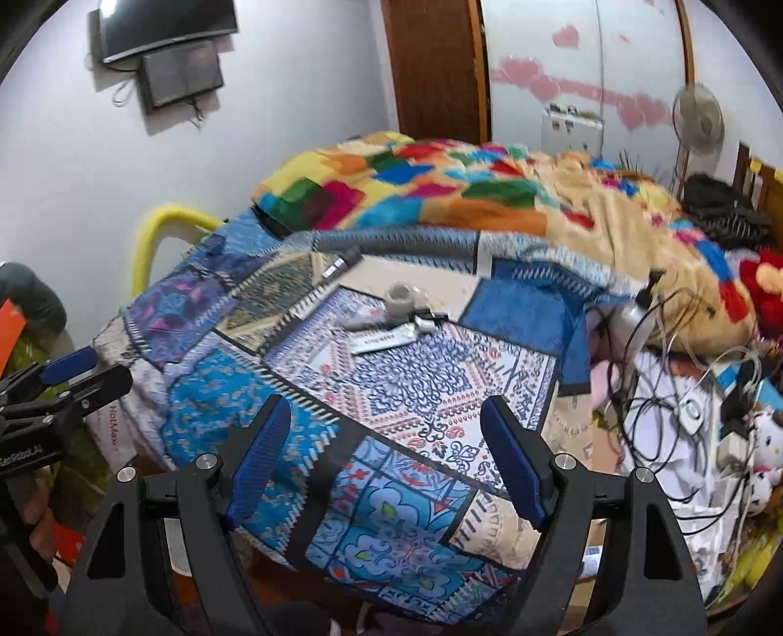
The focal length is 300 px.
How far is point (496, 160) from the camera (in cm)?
81.9
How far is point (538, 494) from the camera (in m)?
0.07
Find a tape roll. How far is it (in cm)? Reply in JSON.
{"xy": [401, 297], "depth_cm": 37.2}
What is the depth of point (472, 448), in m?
0.25
